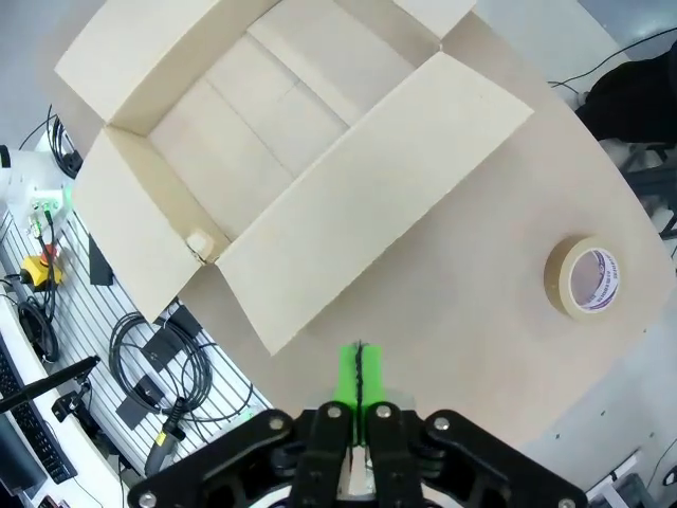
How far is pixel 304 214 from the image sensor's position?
365 mm

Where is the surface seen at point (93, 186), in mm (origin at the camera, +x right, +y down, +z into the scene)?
(-301, -99, 425)

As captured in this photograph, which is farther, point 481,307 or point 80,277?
point 80,277

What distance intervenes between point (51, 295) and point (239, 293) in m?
0.63

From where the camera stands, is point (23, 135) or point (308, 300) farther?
point (23, 135)

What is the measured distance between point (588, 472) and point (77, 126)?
204.6cm

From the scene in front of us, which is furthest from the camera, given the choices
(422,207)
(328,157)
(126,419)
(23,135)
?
(23,135)

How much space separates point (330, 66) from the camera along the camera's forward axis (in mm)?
457

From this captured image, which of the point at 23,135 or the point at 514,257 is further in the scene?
the point at 23,135

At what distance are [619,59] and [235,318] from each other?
65.68 inches

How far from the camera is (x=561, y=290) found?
0.39 m

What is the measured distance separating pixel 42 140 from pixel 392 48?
2.667ft

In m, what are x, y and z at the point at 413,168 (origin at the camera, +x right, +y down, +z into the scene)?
(0.073, -0.082, 0.318)

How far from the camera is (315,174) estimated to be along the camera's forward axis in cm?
37.1

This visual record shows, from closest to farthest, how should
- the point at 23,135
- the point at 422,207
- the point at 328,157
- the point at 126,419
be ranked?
the point at 422,207, the point at 328,157, the point at 126,419, the point at 23,135

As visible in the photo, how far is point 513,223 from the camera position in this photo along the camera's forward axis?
0.44 meters

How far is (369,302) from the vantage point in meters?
0.48

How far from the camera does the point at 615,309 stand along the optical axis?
0.41 meters

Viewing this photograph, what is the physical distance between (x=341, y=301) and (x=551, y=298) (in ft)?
0.89

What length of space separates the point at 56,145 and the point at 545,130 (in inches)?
36.66

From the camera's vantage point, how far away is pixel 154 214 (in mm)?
406

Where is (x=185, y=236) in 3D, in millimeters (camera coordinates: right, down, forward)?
(-160, -31, 412)

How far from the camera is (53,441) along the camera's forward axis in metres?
0.69
